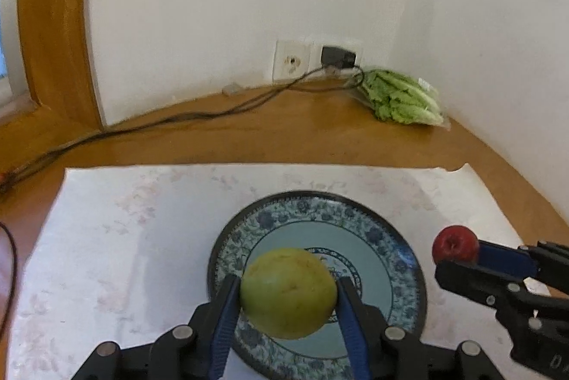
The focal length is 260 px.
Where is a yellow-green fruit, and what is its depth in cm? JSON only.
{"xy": [287, 293], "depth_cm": 9.7}
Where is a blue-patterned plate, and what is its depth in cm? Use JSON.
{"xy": [399, 252], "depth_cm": 22.3}
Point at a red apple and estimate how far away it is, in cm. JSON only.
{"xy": [454, 243], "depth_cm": 12.8}
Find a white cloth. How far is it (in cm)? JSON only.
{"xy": [123, 230], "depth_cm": 21.0}
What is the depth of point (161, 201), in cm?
24.1
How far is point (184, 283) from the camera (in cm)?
18.8
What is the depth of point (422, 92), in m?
0.449
